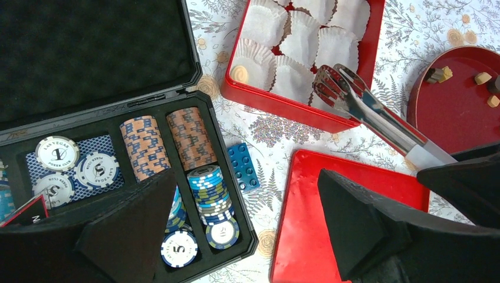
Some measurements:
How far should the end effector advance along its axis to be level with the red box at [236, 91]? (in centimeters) 18.5 centimeters or so.
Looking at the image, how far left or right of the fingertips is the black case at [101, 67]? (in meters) Best guess: 0.162 meters left.
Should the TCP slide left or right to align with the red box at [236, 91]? Hmm, left.
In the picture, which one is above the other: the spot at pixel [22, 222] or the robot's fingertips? The robot's fingertips appear above the spot at pixel [22, 222] in the picture.
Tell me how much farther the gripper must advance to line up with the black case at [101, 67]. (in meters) Close to 0.159 meters.
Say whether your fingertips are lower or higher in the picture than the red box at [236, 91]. The fingertips are lower in the picture.
